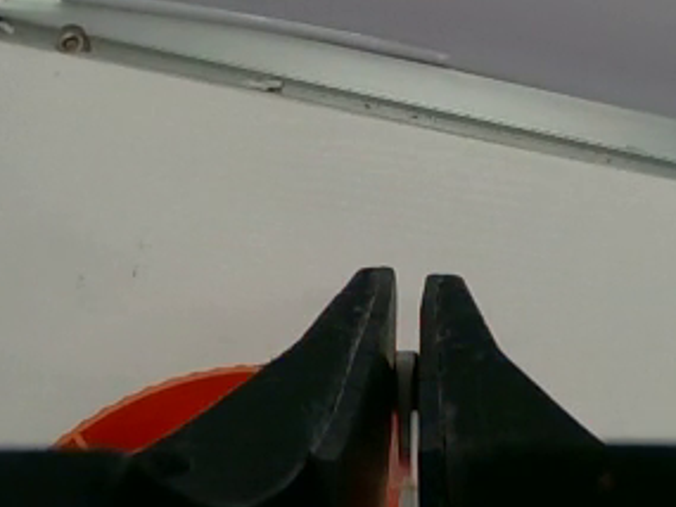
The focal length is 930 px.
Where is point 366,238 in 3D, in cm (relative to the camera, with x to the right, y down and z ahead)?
(1.1, -0.6, 35.4)

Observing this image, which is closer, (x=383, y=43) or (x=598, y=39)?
(x=598, y=39)

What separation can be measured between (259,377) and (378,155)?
0.269 meters

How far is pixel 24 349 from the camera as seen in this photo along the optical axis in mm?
342

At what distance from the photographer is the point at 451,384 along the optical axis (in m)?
0.097

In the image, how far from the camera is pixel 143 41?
15.45 inches

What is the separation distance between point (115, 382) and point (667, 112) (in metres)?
0.242

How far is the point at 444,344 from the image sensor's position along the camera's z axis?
0.106 metres

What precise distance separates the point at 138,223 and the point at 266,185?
4.9 centimetres

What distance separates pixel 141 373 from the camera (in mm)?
339

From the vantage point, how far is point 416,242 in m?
0.354

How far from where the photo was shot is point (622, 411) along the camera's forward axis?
0.334 metres

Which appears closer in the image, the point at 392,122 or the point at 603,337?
the point at 603,337

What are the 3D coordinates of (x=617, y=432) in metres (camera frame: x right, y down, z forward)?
(0.102, 0.065, 0.332)

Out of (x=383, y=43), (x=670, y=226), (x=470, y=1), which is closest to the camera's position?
(x=470, y=1)

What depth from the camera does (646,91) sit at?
363mm

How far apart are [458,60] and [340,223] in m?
0.086

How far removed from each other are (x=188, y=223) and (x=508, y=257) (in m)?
0.121

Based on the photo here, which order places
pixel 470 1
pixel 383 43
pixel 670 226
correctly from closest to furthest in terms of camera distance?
pixel 470 1 → pixel 670 226 → pixel 383 43

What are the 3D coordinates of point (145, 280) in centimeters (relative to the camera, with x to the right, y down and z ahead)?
(-6.9, 0.9, 35.0)

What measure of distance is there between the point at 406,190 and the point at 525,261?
0.053 metres

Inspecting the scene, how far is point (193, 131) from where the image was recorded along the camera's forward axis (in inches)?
14.50
